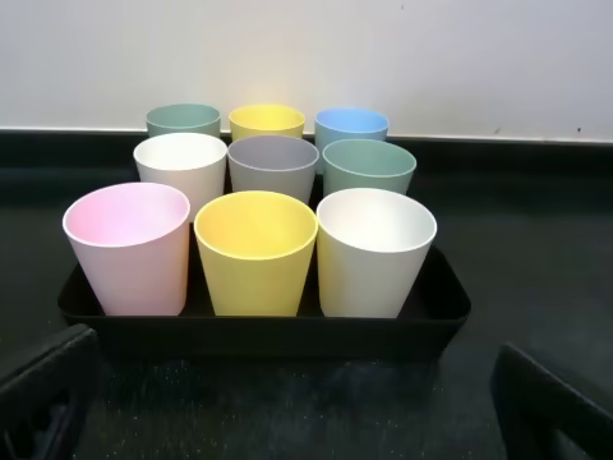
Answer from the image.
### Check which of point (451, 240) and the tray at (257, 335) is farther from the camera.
Point (451, 240), it's more distant.

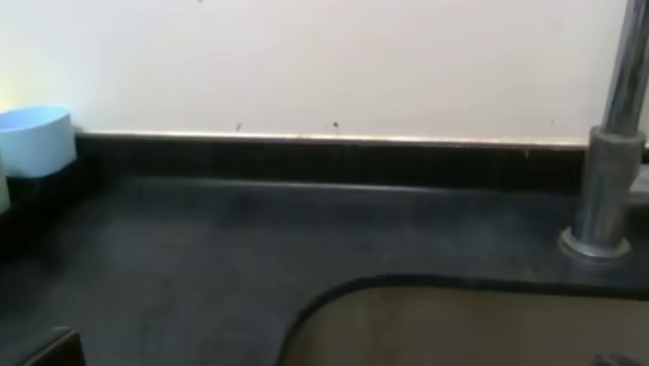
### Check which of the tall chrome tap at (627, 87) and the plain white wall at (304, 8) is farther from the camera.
The plain white wall, it's more distant.

